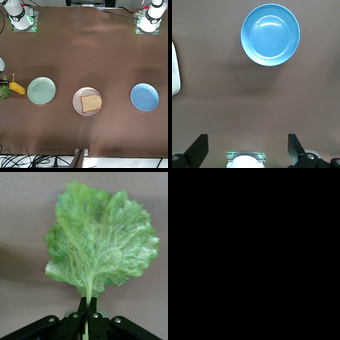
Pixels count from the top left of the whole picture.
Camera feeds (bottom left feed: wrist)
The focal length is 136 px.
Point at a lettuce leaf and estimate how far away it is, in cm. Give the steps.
Location: (99, 242)
Edge pixels: (55, 210), (142, 274)
Apparent size = √((142 − 55)² + (274 − 210)²) = 108 px
True size ≈ 10.5 cm
Depth = focal length × true size ÷ apparent size = 136 × 10.5 ÷ 108 = 13.2 cm
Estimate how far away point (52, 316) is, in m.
0.116
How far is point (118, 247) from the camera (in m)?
0.132
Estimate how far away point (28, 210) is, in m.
0.131
